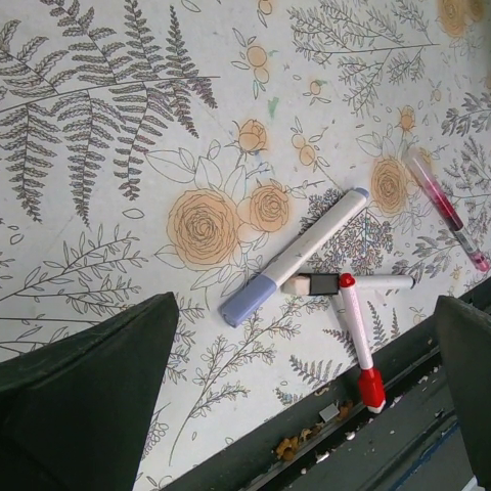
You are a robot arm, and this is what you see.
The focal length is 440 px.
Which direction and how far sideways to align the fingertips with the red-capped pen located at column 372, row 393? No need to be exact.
From here, 4 centimeters right.
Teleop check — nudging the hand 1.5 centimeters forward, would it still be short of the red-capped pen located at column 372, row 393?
yep
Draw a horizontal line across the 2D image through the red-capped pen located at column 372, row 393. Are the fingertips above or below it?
In the 2D image, the fingertips are above the red-capped pen located at column 372, row 393.
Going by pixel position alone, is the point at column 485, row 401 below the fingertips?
Yep.
